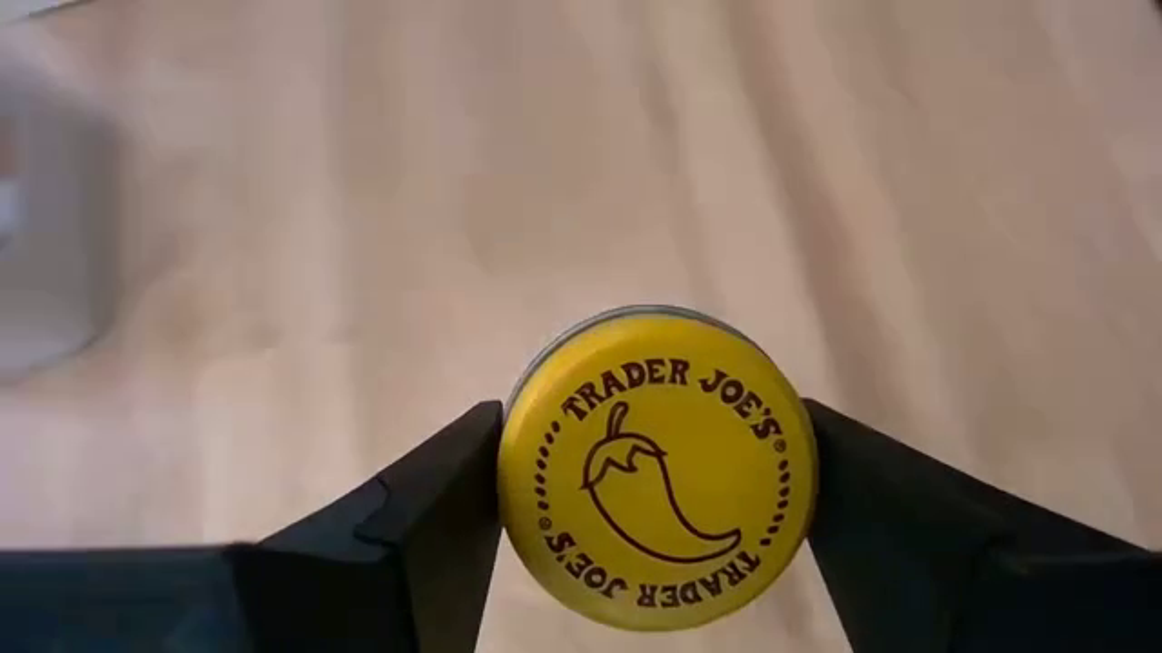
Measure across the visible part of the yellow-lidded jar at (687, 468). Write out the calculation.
Real size ≈ 4.7 cm
Opposite edges: (498, 468), (816, 468)
Size in pixels = 816 - 498 = 318 px
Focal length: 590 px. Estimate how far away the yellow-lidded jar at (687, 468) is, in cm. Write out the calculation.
Depth = focal length · real size / size in pixels = 590 · 4.7 / 318 = 8.7 cm
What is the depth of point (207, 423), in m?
0.32
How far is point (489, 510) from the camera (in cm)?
8.9
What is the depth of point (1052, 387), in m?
0.24
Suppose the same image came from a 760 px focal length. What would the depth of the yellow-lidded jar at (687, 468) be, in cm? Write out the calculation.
Depth = focal length · real size / size in pixels = 760 · 4.7 / 318 = 11.2 cm
